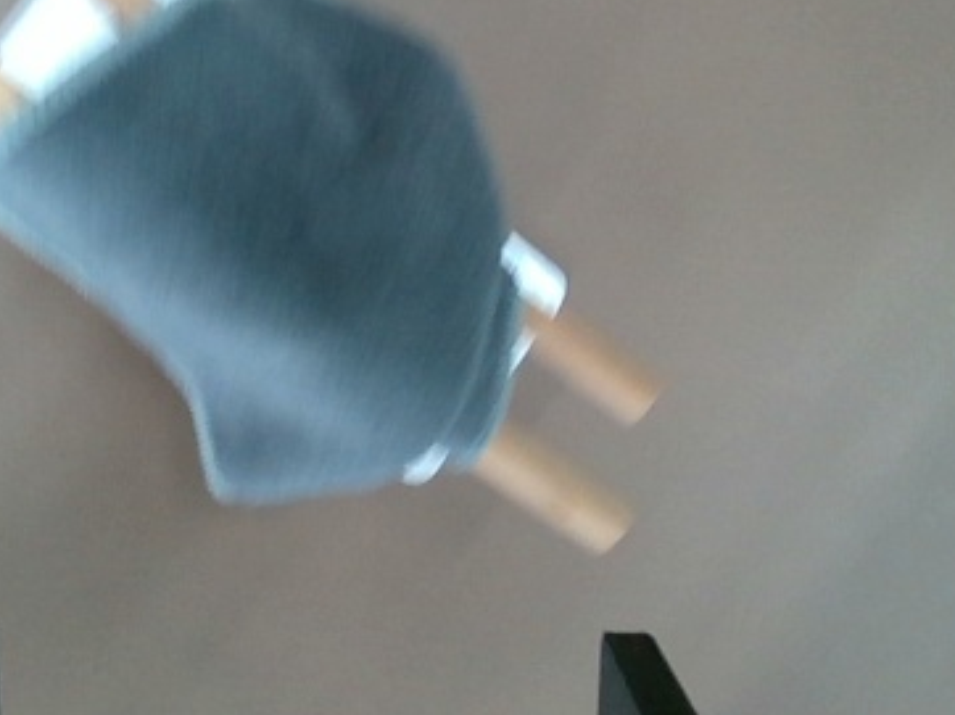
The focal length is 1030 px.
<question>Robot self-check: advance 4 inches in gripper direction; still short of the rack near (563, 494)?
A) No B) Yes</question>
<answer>B</answer>
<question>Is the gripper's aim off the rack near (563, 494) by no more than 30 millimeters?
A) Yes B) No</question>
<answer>B</answer>
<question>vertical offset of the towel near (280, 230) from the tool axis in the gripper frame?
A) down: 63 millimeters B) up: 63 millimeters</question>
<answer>B</answer>
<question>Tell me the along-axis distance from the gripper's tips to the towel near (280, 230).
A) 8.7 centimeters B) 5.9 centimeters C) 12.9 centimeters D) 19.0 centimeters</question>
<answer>A</answer>
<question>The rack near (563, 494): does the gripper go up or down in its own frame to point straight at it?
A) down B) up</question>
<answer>A</answer>
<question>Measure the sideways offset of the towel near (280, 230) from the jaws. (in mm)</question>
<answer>left: 11 millimeters</answer>
